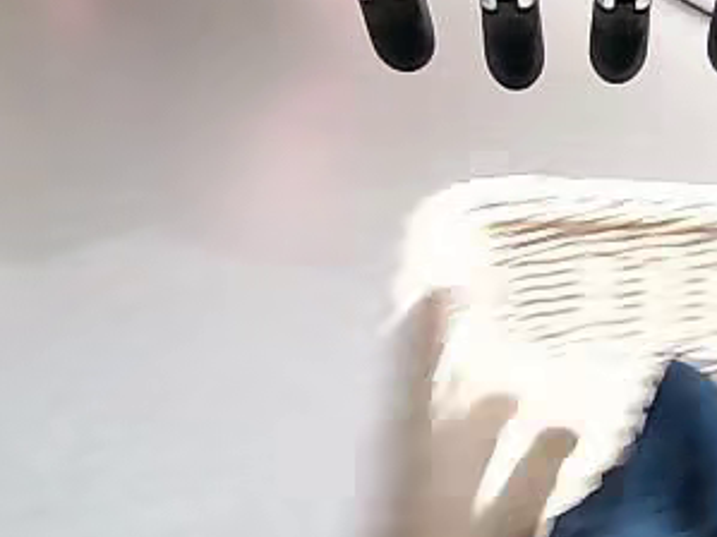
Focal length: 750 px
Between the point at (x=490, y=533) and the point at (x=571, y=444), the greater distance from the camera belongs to the point at (x=571, y=444).
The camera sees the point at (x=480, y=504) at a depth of 17 centimetres.
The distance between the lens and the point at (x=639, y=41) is 17 centimetres.
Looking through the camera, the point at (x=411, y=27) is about 18 centimetres away.
